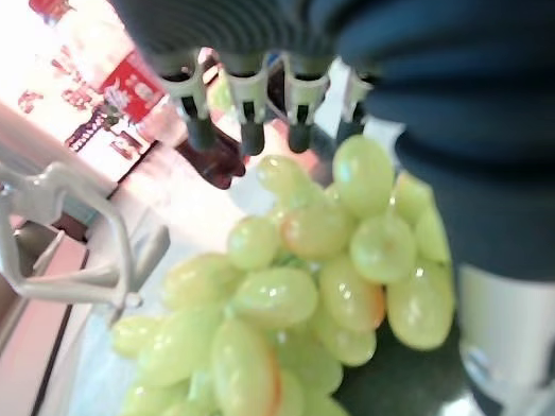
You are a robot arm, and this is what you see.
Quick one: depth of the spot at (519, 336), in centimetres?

Approximately 6.2 centimetres.

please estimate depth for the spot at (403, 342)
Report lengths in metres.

Approximately 0.117 metres.

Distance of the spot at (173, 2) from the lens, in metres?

Approximately 0.071 metres.

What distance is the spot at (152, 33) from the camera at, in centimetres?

Approximately 8.1 centimetres.

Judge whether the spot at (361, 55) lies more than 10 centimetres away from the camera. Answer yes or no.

No.

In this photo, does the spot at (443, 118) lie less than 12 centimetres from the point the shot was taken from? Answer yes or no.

Yes.

